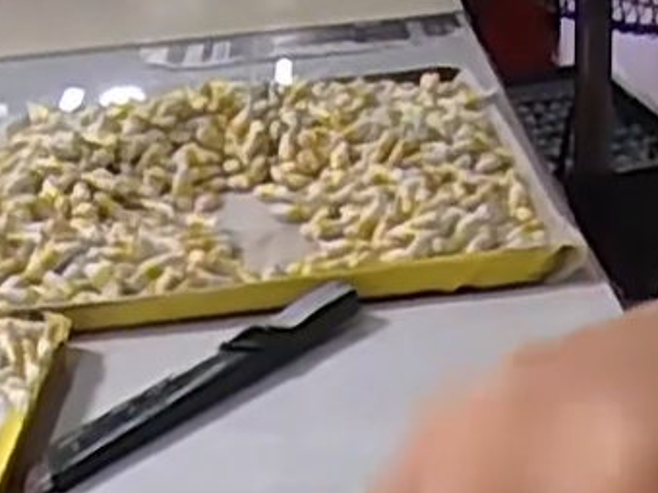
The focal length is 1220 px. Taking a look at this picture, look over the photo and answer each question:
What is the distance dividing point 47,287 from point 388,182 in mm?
141

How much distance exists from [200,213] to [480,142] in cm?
12.0

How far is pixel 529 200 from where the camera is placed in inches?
18.21

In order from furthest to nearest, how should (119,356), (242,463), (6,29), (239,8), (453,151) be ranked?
(239,8)
(6,29)
(453,151)
(119,356)
(242,463)

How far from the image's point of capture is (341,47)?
0.712 meters

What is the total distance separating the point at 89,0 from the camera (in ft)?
3.181

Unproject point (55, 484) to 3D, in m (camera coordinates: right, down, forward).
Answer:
(-0.075, 0.065, 0.330)

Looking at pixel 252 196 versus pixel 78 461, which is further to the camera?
pixel 252 196

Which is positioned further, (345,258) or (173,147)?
(173,147)

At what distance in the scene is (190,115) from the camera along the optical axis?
1.748ft

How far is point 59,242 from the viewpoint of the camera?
435mm

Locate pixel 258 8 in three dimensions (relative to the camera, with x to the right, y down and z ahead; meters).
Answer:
(-0.078, -0.261, 1.335)

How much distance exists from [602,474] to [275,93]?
41.3cm

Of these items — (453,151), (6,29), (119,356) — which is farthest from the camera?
(6,29)

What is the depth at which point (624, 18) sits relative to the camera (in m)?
0.841

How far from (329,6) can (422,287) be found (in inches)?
36.39

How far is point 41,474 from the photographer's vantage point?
33.2 cm

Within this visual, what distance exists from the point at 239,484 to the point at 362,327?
0.296 feet

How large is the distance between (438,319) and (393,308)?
0.051 feet

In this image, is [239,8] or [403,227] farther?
[239,8]

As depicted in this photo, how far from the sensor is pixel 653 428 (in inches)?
5.56

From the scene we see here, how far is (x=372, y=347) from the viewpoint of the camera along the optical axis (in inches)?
15.31

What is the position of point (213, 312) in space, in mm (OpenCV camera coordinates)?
(-39, 22, 414)
